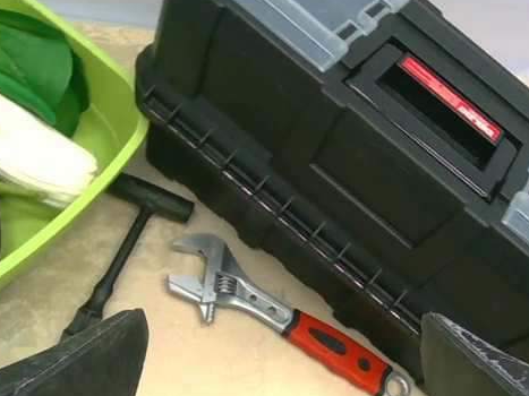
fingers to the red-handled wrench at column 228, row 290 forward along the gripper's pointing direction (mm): 176
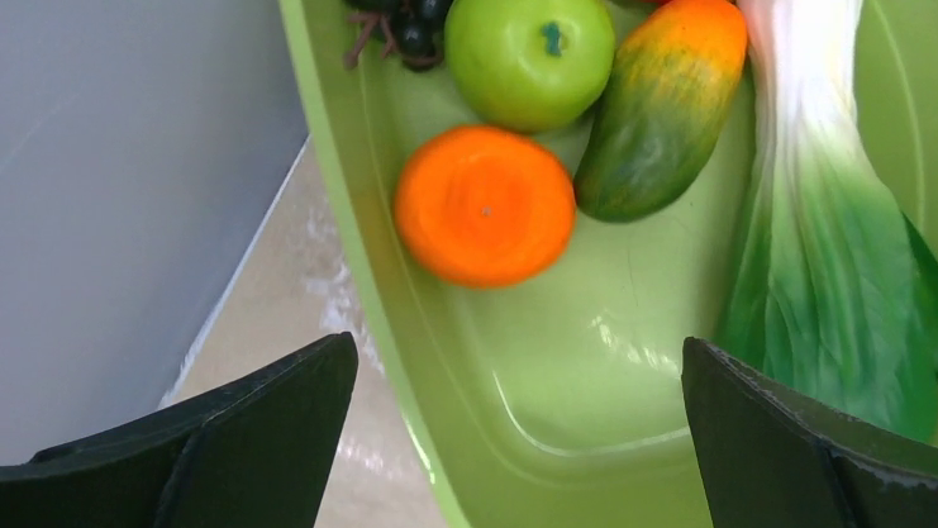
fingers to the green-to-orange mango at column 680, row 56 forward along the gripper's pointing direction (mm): 152
